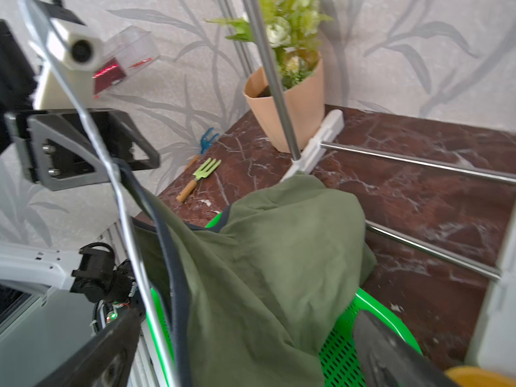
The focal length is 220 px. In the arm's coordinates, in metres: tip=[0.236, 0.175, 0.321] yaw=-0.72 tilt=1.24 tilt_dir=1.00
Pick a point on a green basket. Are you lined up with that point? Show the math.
Green basket: at (343, 374)
Spot straight below the gripper: (318, 372)
Offset right in the image ≈ 0.015 m
Offset up in the image ≈ 0.010 m
Image right, in the arm's axes = (cos(yaw), sin(yaw)) = (cos(-0.72), sin(-0.72)) = (0.752, -0.659)
Image up, in the arm's axes = (-sin(yaw), cos(yaw)) = (0.659, 0.752)
Move = offset right × image right + offset up × image up = 0.015 × (0.752, -0.659) + 0.010 × (0.659, 0.752) = (0.018, -0.002) m
New position = tip + move = (0.236, 0.175) + (0.018, -0.002) = (0.254, 0.173) m
Length of the move = √(0.018² + (-0.002)²) = 0.018 m
Lined up (within 0.02 m)? 0.018 < 0.02, so yes
